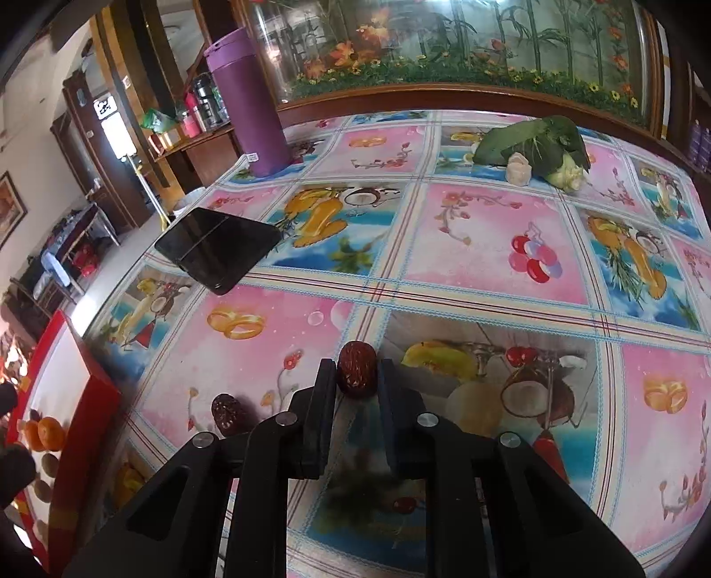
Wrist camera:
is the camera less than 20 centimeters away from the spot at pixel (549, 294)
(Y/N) Y
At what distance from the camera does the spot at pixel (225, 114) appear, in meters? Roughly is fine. approx. 1.15 meters
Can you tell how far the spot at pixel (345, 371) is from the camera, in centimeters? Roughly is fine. approx. 12 centimeters
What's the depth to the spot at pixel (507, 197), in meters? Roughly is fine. approx. 0.20 meters
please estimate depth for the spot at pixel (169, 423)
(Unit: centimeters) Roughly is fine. approx. 13 centimeters
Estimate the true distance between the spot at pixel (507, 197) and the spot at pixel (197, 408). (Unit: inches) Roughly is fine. approx. 11 inches
